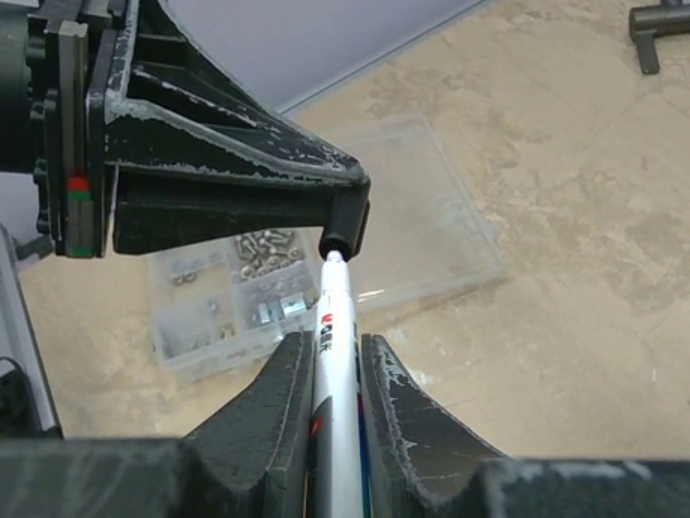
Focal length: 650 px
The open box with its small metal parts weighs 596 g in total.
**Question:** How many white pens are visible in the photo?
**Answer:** There is one white pen.

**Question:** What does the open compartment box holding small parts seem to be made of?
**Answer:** Clear plastic

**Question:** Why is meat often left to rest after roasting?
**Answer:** Resting helps the meat keep more of its juices when it is cut.

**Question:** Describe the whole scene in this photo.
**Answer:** A dark gripper at the bottom holds a white pen upright, with its tip meeting a black cylindrical piece on a scuffed black arm above. Behind them, an open box of small metal parts rests on a beige, mottled surface.

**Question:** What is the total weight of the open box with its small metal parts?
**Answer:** 596 g

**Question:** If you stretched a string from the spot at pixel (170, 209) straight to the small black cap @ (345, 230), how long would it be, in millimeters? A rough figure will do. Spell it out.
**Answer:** fifty-six millimetres

